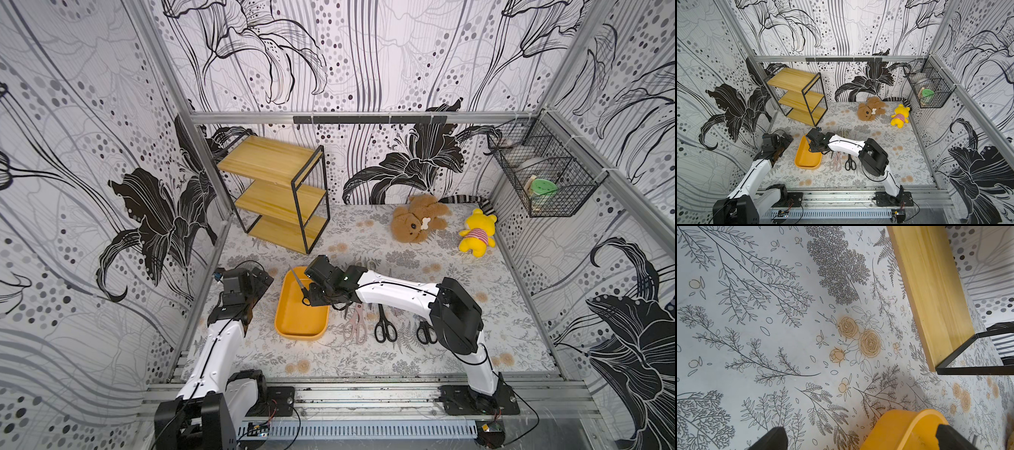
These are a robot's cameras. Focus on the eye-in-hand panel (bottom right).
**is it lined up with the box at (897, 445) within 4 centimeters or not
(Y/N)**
N

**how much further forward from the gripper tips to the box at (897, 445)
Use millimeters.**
36 millimeters

